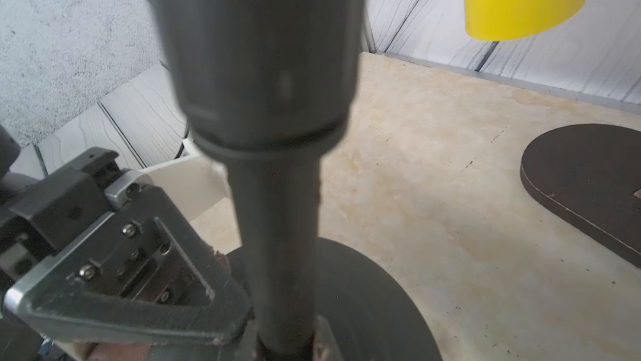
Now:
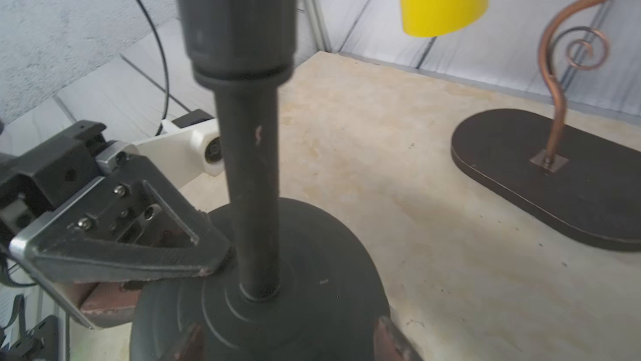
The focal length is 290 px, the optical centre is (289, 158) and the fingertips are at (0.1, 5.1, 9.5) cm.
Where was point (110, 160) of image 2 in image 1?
[120, 193]
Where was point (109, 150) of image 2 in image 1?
[120, 181]
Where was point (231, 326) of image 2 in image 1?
out of view
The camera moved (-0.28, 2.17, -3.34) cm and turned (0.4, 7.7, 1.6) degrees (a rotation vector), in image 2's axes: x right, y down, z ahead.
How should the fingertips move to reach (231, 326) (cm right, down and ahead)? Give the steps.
Match in image 1: out of view, so can't triangulate
Depth ≈ 11.8 cm
Right of the camera ≈ -2.4 cm
Down from the camera ≈ 6.3 cm
From the fingertips = (right, down, depth) − fingertips = (-2.4, 6.3, 11.8) − (0.1, 5.1, 9.5) = (-2.5, 1.2, 2.3) cm
If I closed now, would that point be between the fingertips? no
